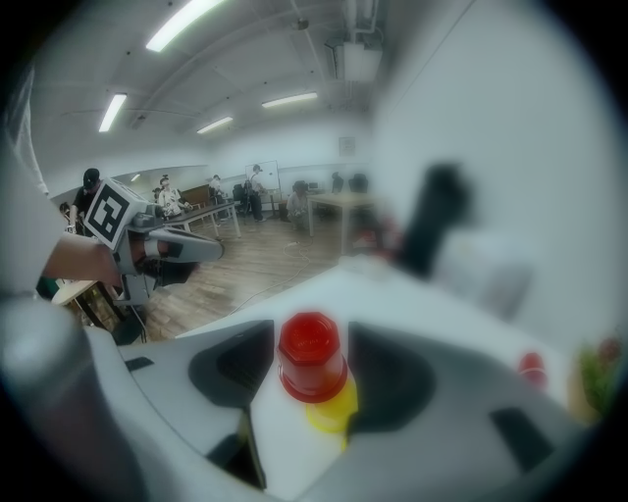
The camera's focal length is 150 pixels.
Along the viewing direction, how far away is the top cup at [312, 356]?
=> 0.3 ft.
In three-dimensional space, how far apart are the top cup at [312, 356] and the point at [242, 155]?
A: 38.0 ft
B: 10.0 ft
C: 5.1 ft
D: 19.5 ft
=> D
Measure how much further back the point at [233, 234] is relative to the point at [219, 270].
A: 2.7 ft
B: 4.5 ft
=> B
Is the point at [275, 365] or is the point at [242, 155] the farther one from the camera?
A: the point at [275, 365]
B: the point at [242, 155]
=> B
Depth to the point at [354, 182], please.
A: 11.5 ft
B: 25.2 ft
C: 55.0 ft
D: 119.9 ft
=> A
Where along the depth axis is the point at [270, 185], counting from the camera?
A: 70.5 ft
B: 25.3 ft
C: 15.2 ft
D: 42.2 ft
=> C
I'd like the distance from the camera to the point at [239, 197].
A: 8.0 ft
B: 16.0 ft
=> B
